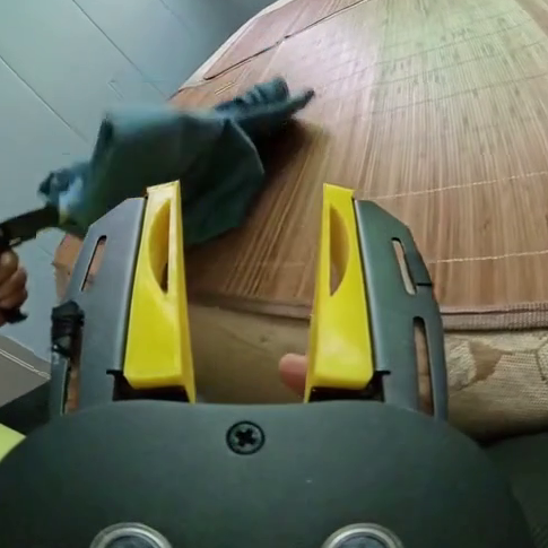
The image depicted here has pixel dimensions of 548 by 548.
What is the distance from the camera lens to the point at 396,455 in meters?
0.051

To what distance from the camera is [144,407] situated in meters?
0.054

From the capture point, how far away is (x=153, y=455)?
4.8 centimetres

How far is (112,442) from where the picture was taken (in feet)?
0.160

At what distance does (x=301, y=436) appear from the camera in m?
0.053

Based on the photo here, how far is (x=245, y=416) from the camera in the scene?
55 mm

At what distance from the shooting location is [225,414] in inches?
2.16

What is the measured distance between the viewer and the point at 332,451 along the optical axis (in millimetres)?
51

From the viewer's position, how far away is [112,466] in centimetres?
4.6
